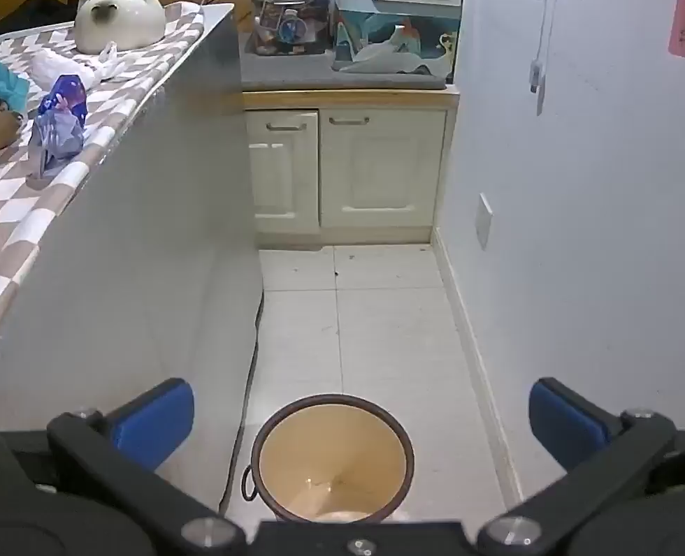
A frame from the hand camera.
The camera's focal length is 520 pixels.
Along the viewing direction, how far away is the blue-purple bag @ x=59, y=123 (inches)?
13.9 inches
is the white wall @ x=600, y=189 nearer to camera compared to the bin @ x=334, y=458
Yep
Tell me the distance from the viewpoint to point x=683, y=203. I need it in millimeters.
440 millimeters
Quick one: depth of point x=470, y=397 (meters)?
1.156 meters
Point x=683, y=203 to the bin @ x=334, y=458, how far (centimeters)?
72.2 centimeters
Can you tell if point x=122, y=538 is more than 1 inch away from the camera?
Yep
